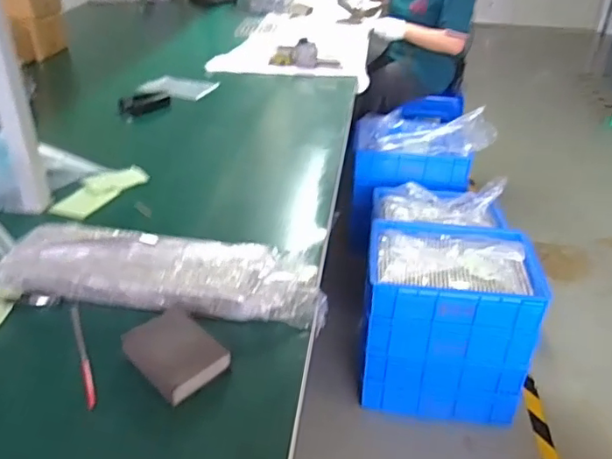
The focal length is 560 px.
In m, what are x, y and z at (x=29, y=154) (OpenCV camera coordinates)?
(-0.389, -0.105, 0.785)

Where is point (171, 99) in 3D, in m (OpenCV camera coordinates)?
(-0.303, -0.292, 1.253)

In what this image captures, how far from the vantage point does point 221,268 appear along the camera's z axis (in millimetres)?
652

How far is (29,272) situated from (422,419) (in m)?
1.03

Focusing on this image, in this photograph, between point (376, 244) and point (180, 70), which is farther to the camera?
point (180, 70)

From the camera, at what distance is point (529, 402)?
141.2 cm

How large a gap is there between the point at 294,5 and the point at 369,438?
148.8 cm

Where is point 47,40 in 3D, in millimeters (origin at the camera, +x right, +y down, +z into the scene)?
(-703, -514, 1520)

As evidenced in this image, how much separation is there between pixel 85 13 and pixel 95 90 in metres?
0.45

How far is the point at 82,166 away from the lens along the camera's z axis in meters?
0.94

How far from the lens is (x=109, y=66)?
214.5cm

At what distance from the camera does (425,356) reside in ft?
4.27

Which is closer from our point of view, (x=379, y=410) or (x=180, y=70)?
(x=379, y=410)

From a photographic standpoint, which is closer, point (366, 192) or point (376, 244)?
point (376, 244)

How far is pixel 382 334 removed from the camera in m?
1.29

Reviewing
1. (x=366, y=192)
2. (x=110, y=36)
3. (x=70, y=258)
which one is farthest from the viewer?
(x=110, y=36)

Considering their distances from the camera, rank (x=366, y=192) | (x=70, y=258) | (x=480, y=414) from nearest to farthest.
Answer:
(x=70, y=258), (x=480, y=414), (x=366, y=192)

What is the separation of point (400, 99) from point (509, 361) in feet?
3.64

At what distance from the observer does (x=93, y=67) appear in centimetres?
212.0

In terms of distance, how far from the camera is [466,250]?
133.5cm

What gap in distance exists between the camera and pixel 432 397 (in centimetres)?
135.3

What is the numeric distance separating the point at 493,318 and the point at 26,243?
93.4 cm

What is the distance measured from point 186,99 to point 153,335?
0.80m
